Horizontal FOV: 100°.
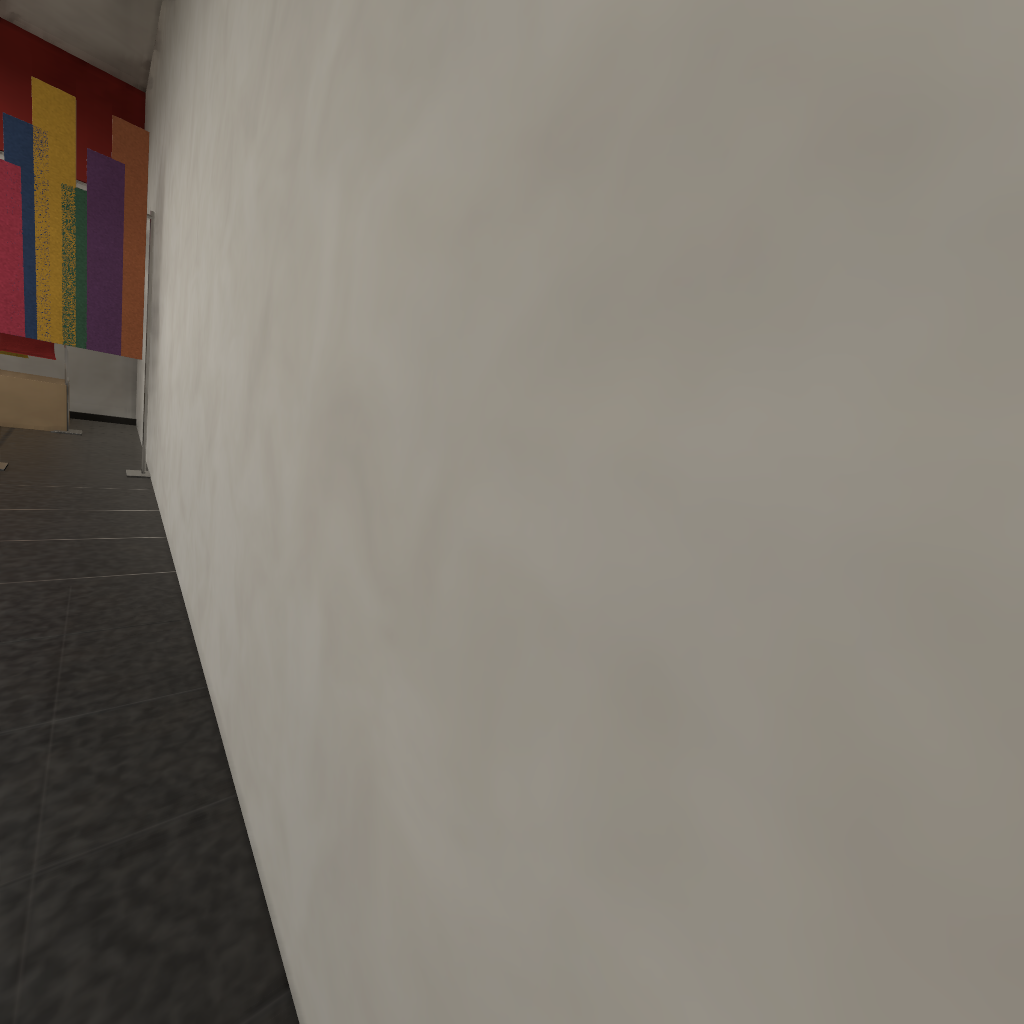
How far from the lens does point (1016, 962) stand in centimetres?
21.3

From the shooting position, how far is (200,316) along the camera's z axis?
81.56 inches

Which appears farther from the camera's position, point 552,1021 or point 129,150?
point 129,150

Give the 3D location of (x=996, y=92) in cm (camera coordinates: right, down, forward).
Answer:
(25.0, -21.6, 22.0)

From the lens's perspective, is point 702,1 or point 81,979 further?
point 81,979

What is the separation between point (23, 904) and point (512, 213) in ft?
6.08

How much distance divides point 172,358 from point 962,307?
3.83 meters

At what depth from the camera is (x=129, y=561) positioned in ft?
8.69

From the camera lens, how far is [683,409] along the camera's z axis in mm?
338

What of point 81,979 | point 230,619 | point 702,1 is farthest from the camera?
point 230,619

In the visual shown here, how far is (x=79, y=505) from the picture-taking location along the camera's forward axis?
10.630 ft

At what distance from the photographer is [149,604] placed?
89.94 inches

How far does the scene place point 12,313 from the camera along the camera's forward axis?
3.31m

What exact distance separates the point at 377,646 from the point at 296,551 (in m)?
0.43

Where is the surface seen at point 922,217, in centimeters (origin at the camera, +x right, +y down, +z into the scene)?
(23.0, -16.5, 24.0)

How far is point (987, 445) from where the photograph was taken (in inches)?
8.72

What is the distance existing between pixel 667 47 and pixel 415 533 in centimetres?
56.4

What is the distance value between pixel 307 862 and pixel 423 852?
1.793 feet

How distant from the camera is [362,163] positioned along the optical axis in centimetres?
76.9

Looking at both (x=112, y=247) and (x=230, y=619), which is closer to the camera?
(x=230, y=619)

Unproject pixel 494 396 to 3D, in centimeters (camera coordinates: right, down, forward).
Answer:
(-2.1, -13.5, 50.2)

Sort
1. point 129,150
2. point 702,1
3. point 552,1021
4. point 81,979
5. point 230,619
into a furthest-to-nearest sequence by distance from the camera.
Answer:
point 129,150 → point 230,619 → point 81,979 → point 552,1021 → point 702,1

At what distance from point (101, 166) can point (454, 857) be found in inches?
207.98
